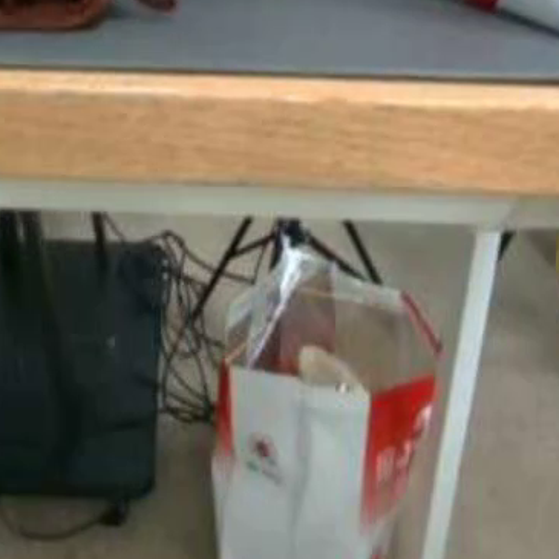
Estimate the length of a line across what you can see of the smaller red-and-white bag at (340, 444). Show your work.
Physical size ~ 28.7 cm
Edge pixels: (216, 401), (414, 470)
Size in pixels = sqrt((414 - 216)**2 + (470 - 401)**2) = 210 px
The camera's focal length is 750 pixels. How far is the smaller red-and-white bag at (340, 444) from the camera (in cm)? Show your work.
Distance from the camera = focal length * physical size / size in pixels = 750 * 28.7 / 210 = 102.5 cm
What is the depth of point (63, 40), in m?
0.256
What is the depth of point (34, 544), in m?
1.162
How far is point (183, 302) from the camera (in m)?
1.638
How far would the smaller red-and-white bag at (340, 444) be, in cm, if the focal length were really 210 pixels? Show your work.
Distance from the camera = focal length * physical size / size in pixels = 210 * 28.7 / 210 = 28.7 cm
